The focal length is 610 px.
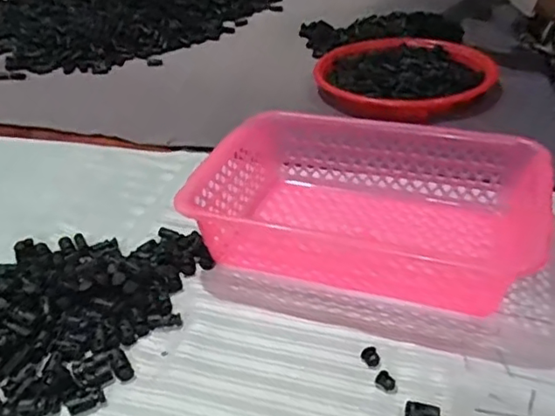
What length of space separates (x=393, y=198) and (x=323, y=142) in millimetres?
92

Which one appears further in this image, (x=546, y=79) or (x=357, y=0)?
(x=357, y=0)

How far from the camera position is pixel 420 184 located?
60.4 cm

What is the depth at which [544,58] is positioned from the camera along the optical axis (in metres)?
0.763

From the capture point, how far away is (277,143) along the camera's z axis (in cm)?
65.0

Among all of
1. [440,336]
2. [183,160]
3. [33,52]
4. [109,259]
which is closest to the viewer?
[440,336]

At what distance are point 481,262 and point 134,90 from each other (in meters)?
0.670

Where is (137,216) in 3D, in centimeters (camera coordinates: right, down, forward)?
(-14.9, 0.9, 64.6)

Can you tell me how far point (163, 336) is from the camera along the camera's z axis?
0.492 m

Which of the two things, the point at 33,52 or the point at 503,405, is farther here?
the point at 33,52

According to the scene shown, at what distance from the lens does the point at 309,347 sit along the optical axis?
47.6 cm

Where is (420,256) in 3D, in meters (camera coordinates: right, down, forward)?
(0.128, 0.043, 0.548)

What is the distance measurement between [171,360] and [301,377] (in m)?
0.103

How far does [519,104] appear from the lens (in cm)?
70.9

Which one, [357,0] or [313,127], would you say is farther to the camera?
[357,0]

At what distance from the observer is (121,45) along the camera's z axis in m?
1.023

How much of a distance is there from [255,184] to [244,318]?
0.167 meters

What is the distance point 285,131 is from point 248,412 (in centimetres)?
31.0

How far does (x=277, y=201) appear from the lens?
2.061 feet

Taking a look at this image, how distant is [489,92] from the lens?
0.716 m

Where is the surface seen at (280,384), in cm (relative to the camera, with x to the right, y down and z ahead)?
(0.2, 13.0, 44.9)

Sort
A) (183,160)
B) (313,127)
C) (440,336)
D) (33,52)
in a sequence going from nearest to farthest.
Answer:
(440,336) → (313,127) → (183,160) → (33,52)

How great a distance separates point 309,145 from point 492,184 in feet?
0.603
